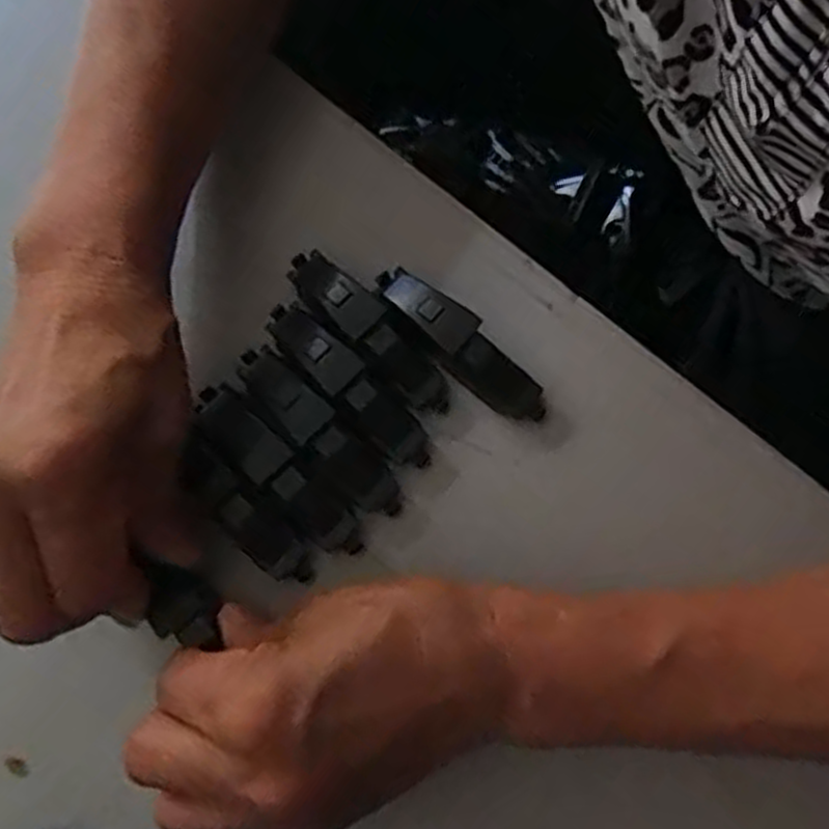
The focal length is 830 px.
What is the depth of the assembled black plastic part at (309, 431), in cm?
30.8
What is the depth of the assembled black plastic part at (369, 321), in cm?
31.9
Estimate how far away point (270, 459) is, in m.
0.29
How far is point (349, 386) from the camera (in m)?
0.30
